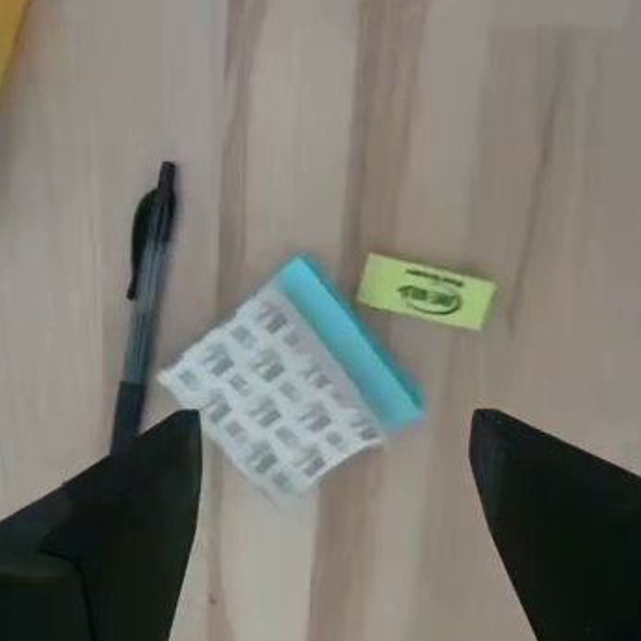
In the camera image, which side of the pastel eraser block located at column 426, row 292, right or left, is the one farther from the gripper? right
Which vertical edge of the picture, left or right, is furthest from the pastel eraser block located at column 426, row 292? left
